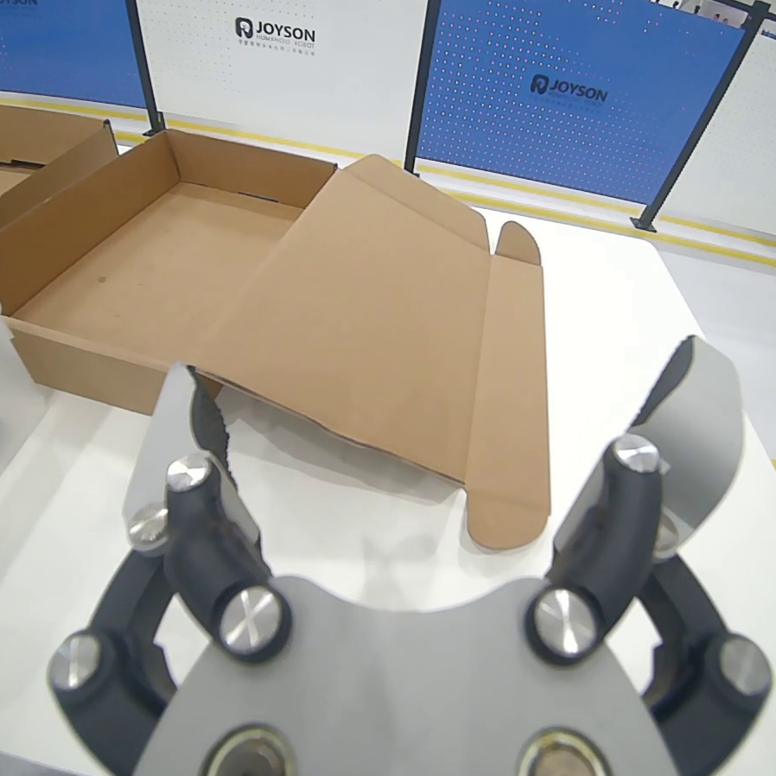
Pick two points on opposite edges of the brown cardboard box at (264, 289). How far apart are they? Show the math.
Physical size ≈ 48.3 cm
Endpoints: (39, 206), (545, 393)
Size in pixels = sqrt((545 - 39)^2 + (393 - 206)^2) = 539 px
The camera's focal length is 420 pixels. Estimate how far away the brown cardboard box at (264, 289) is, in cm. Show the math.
Distance = focal length * physical size / size in pixels = 420 * 48.3 / 539 = 37.6 cm
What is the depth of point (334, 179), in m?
0.446
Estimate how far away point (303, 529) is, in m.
0.265
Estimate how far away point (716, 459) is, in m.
0.082
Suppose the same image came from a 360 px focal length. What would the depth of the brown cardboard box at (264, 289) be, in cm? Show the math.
Distance = focal length * physical size / size in pixels = 360 * 48.3 / 539 = 32.3 cm
